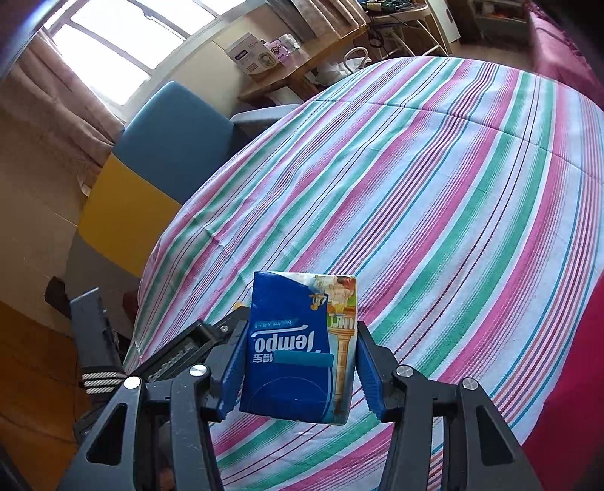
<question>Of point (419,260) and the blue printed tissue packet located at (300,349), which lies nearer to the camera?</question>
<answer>The blue printed tissue packet located at (300,349)</answer>
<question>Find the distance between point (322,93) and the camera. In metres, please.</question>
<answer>0.398 metres</answer>
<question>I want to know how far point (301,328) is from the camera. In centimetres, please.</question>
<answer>10.4 centimetres</answer>
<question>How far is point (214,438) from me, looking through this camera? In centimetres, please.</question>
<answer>21.4 centimetres</answer>
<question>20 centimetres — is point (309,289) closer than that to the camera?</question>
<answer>Yes</answer>
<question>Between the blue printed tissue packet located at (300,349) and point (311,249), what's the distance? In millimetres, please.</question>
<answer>159 millimetres</answer>
